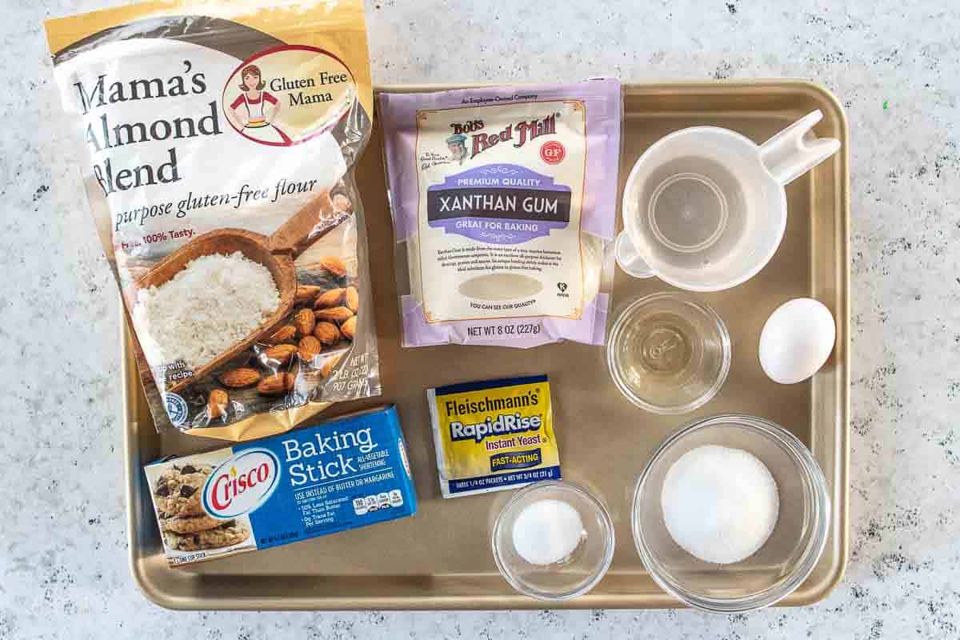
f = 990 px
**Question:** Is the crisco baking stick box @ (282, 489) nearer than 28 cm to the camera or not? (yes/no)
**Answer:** no

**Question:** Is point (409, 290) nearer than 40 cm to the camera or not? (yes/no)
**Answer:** no

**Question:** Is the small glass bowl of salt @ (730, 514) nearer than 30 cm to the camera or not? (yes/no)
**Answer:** no

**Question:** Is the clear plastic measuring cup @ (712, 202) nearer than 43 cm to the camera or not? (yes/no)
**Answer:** no

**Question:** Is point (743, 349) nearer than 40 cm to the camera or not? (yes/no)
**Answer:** no

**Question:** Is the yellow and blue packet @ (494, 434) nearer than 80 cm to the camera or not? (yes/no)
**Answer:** yes

